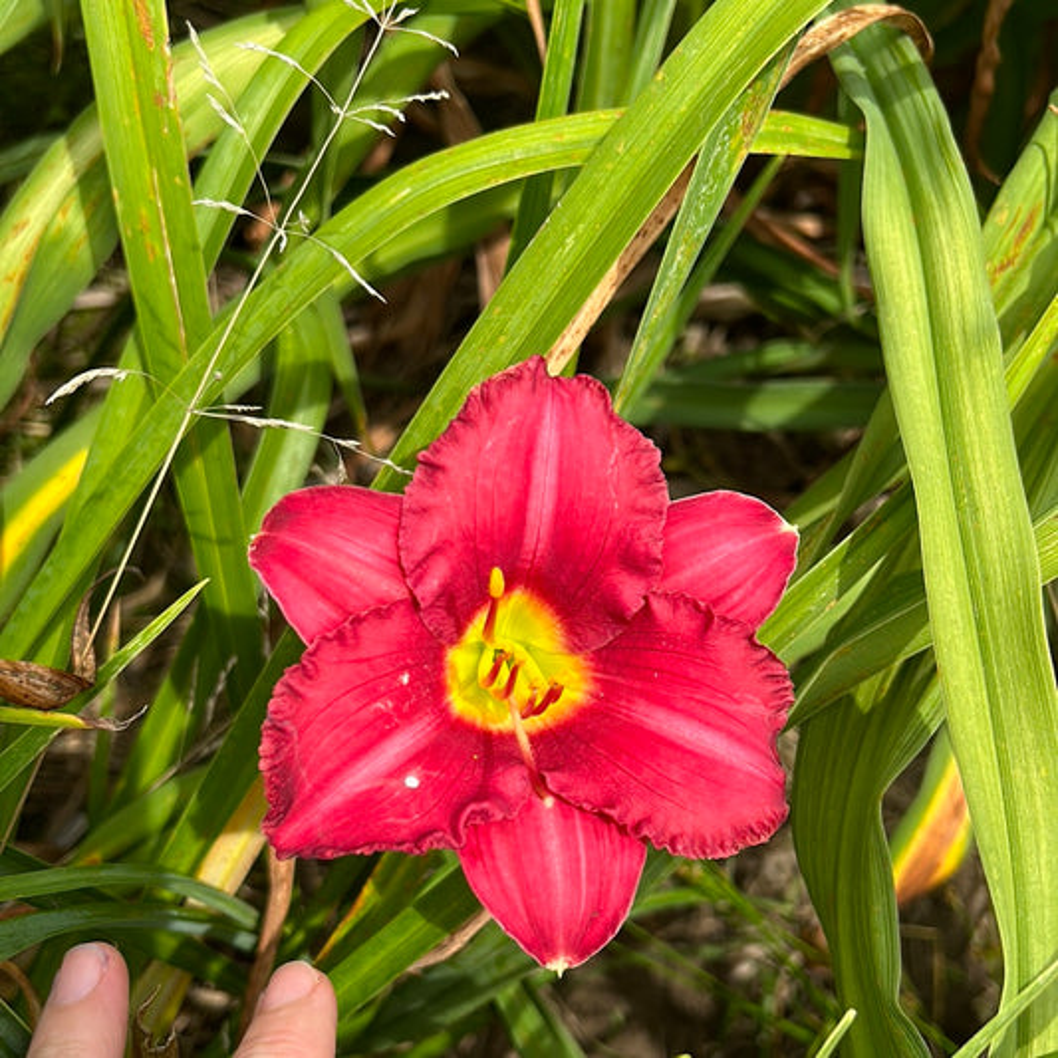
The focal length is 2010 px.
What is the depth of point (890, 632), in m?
0.39
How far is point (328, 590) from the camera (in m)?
0.36
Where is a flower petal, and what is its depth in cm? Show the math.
Location: (534, 507)
Edge pixels: (401, 558), (658, 461)
Size in the image = √((658 − 401)² + (558 − 461)²) = 275 px
True size ≈ 4.9 cm
Distance = focal length × true size / size in the image = 2010 × 4.9 / 275 = 35.8 cm
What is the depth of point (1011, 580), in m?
0.37
